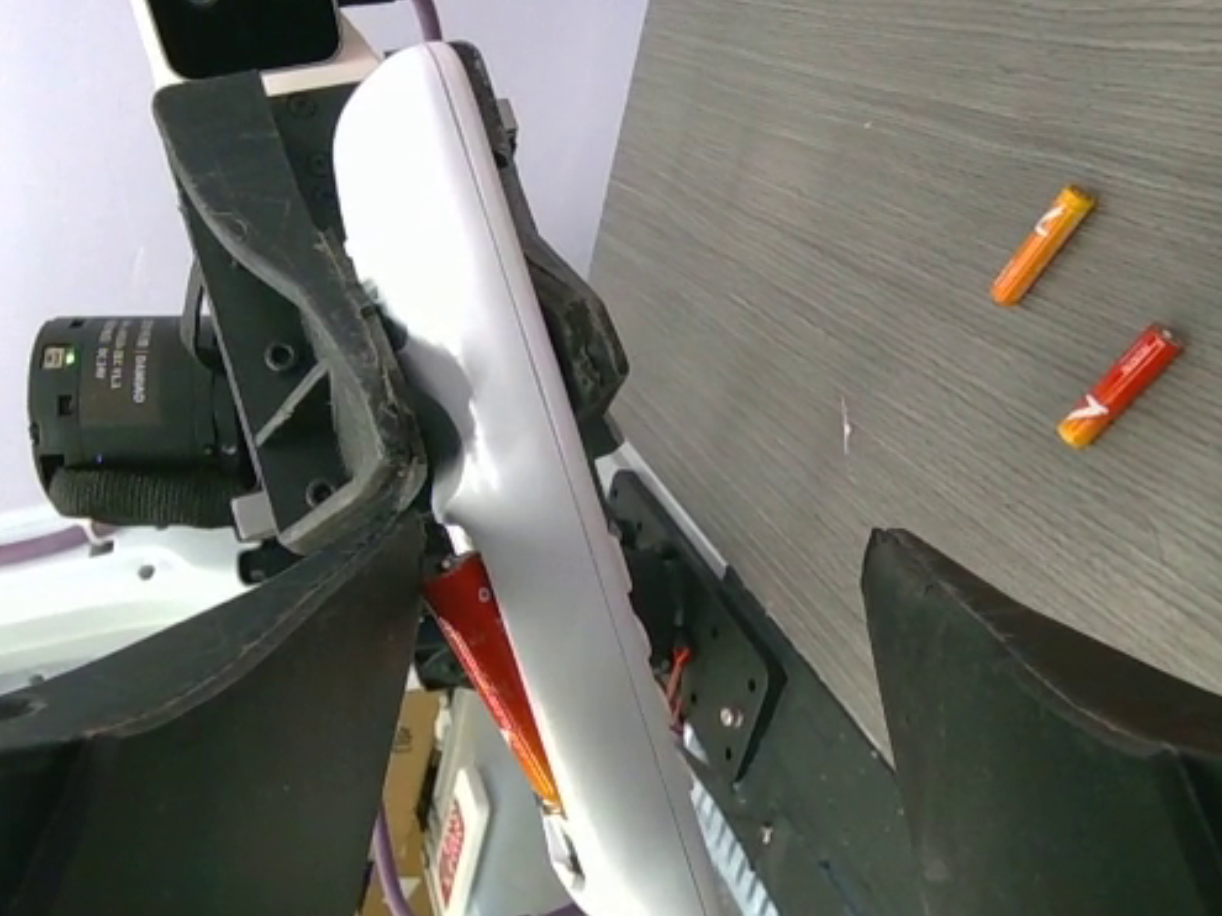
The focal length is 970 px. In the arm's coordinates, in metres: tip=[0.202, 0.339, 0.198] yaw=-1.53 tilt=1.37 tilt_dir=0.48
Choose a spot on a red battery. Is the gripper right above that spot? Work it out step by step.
Red battery: pixel (480, 660)
Going straight down, the gripper lands at: (642, 540)
Offset right in the image: about -0.009 m
Offset up in the image: about -0.018 m
Image right, in the arm's axes = (cos(yaw), sin(yaw)) = (cos(-1.53), sin(-1.53)) = (0.041, -0.999)
Image up, in the arm's axes = (-sin(yaw), cos(yaw)) = (0.999, 0.041)
Move = offset right * image right + offset up * image up = -0.009 * (0.041, -0.999) + (-0.018) * (0.999, 0.041) = (-0.018, 0.008) m
Target = tip + move = (0.202, 0.339) + (-0.018, 0.008) = (0.184, 0.347) m
Distance to move = sqrt((-0.018)^2 + 0.008^2) = 0.01970 m
Lined up (within 0.02 m)? 0.01970 < 0.02, so yes
